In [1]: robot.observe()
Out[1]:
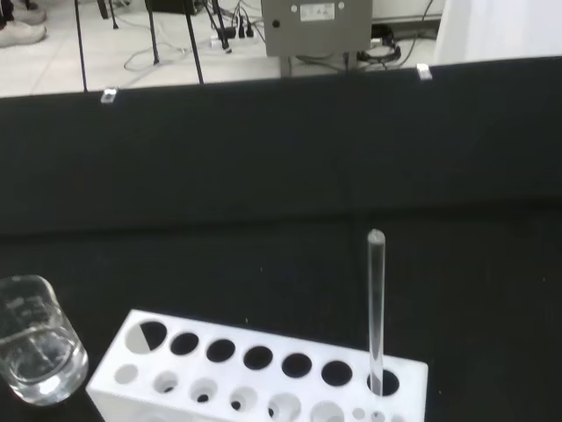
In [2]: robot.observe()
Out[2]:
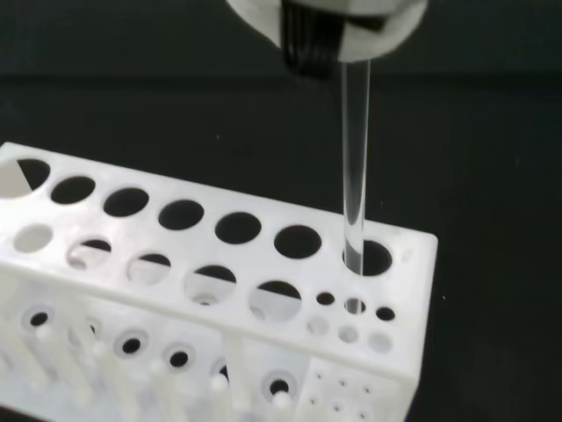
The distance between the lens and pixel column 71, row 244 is 24.0 cm.
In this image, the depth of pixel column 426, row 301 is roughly 21.8 cm.
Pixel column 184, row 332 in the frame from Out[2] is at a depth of 30.5 cm.
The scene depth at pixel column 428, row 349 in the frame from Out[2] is 30.2 cm.
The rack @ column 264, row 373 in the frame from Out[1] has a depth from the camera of 37.4 cm.
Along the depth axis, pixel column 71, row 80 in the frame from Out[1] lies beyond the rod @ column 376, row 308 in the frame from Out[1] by 222.0 cm.
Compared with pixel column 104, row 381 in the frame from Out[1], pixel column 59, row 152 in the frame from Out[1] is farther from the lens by 37.1 cm.
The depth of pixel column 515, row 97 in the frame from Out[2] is 45.7 cm.
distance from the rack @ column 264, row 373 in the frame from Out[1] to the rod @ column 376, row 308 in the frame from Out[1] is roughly 12.8 cm
